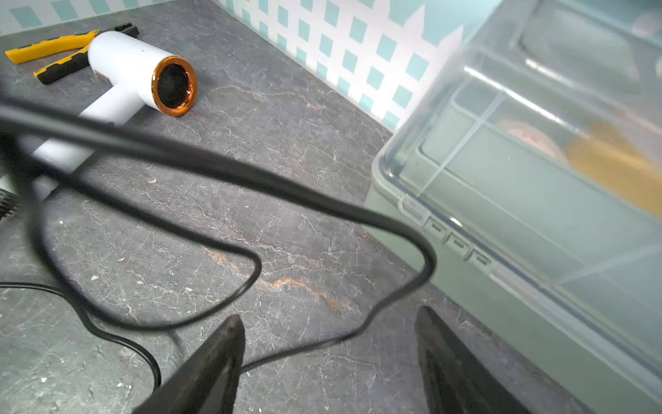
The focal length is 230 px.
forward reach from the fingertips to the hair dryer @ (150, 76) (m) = 0.259
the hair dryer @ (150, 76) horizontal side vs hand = left
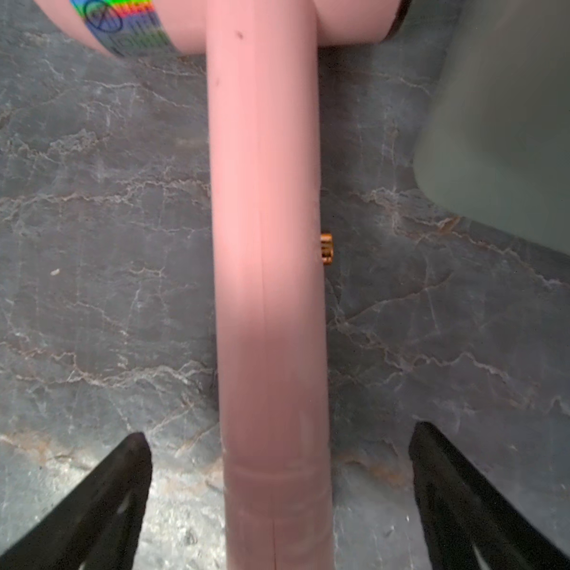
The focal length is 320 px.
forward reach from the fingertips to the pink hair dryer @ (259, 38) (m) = 0.039
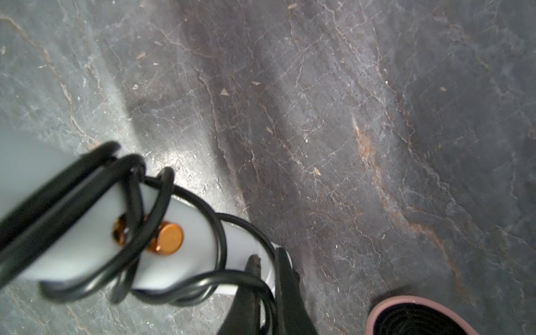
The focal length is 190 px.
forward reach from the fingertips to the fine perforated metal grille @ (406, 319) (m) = 0.014
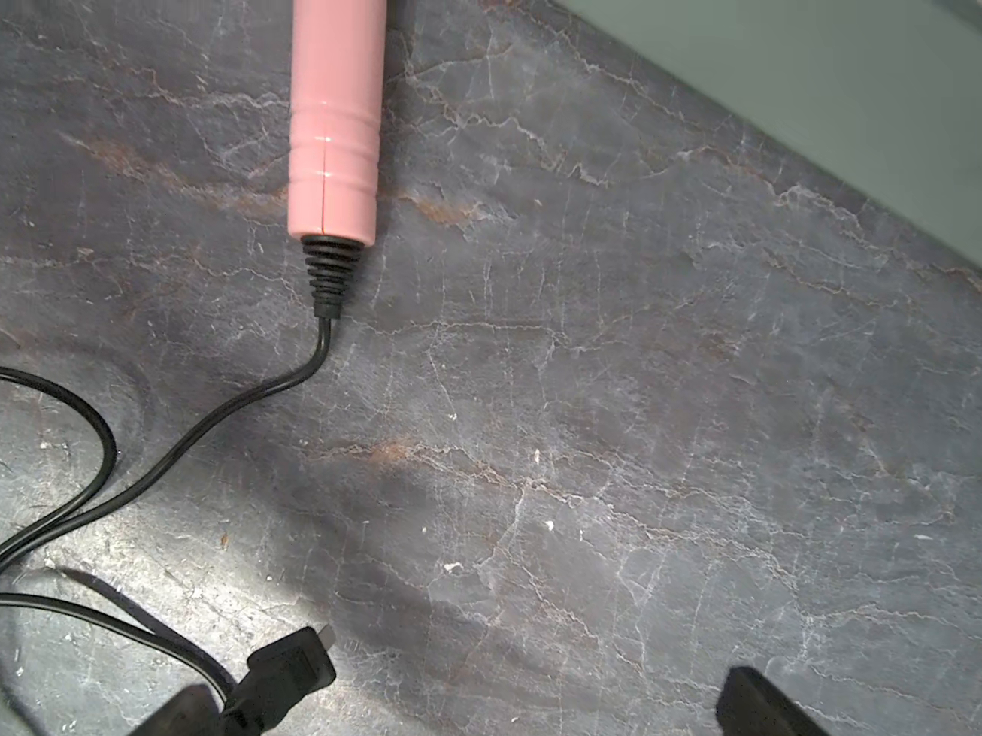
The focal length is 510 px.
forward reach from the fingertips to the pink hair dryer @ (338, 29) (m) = 0.158
